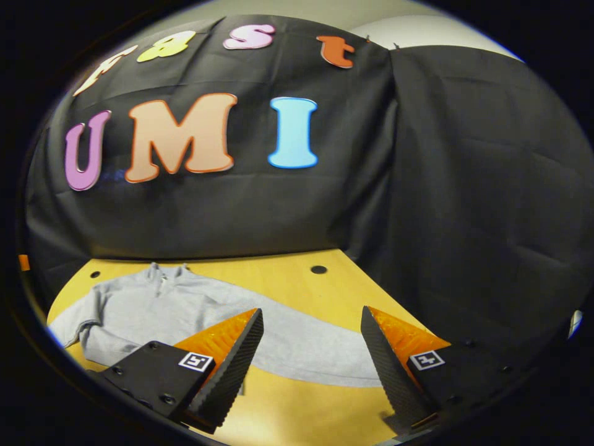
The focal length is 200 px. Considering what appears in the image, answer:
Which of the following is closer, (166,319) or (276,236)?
(166,319)

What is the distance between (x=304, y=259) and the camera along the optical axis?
727mm

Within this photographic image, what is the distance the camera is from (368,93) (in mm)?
768

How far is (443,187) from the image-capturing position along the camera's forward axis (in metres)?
0.708

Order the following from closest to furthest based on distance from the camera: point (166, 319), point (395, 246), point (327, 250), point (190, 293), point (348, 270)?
point (166, 319) → point (190, 293) → point (348, 270) → point (327, 250) → point (395, 246)

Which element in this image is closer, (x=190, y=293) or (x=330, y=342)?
(x=330, y=342)

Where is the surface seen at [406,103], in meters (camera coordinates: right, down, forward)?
(0.583, -0.762, 0.780)

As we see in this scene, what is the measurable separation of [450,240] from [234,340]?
0.939m

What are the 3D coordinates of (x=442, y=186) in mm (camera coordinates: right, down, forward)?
(654, -194, 711)

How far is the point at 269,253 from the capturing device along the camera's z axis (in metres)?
0.777

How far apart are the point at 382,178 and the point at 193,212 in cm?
88.3

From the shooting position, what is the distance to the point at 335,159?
2.559 ft

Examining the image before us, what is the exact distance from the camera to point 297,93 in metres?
0.663

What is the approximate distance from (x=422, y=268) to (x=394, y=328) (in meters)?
0.958

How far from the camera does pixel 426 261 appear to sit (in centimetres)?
81.9

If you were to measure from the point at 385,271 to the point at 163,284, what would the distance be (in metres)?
1.109

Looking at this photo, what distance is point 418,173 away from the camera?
82.5 centimetres
